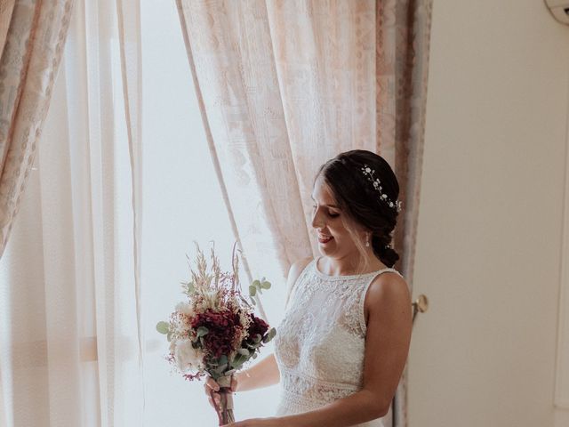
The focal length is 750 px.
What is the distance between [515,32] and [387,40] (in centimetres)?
116

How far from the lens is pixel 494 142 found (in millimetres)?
3523

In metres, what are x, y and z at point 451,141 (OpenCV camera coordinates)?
(0.73, -0.31, 3.28)

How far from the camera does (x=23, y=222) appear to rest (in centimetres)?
199

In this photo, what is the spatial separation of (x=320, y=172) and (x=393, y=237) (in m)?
0.70

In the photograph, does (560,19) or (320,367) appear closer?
(320,367)

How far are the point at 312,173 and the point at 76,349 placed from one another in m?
0.97

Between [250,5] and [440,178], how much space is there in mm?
1309

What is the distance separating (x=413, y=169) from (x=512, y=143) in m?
1.04

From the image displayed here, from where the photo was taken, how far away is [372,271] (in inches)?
87.4

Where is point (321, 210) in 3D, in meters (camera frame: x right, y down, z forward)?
(0.11, -0.01, 2.19)

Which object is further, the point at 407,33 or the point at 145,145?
the point at 407,33

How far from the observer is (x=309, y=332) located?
2.21 metres

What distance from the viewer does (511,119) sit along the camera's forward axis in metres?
3.61

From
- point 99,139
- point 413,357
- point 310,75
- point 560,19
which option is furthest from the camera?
point 560,19

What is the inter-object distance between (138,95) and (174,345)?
700 millimetres

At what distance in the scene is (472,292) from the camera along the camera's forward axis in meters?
3.50

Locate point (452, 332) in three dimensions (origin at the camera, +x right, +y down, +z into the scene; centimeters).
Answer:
(76, 54, 339)

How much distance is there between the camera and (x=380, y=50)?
107 inches

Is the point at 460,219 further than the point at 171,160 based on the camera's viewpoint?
Yes

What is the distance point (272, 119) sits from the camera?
2.38 metres

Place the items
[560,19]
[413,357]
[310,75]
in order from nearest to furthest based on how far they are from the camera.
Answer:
[310,75]
[413,357]
[560,19]

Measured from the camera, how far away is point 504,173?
11.8 ft
